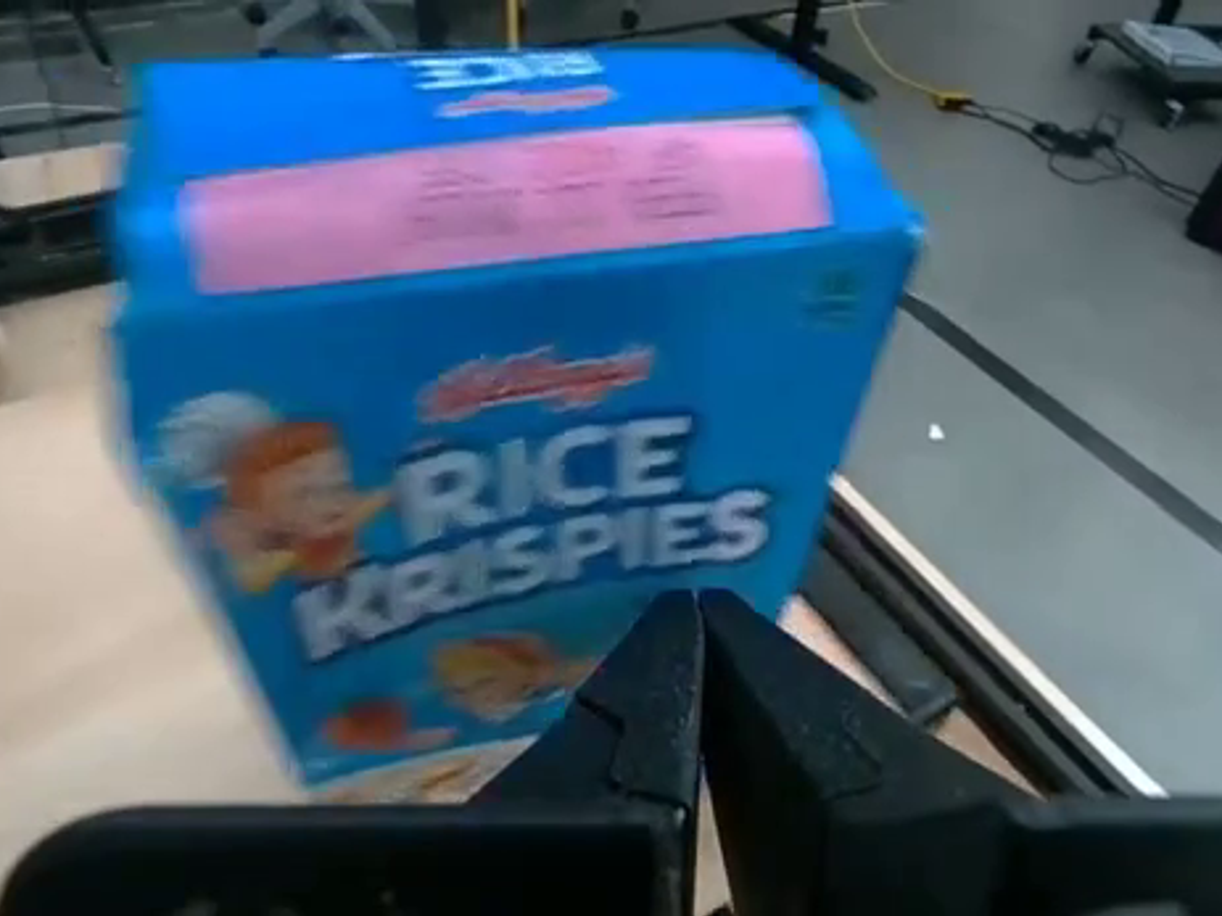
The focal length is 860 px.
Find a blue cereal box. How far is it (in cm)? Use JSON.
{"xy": [515, 273], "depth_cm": 7.3}
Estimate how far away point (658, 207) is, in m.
0.076
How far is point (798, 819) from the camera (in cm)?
6.4
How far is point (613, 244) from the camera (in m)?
0.075
